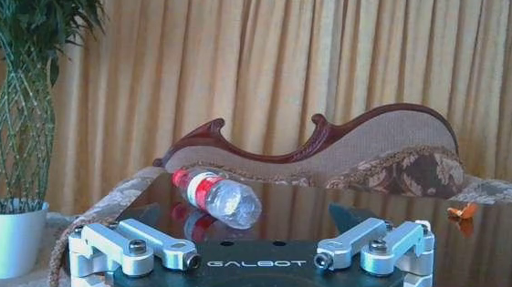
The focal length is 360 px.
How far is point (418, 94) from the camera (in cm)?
255.6
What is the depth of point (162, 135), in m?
2.536
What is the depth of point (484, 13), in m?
2.530
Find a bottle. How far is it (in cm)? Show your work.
Pixel: (228, 199)
Opposite edges: (206, 212), (225, 179)
Size in pixels = √((225 − 206)² + (212 − 179)²) = 38 px
True size ≈ 5.8 cm
Depth = focal length × true size ÷ size in pixels = 360 × 5.8 ÷ 38 = 54.9 cm
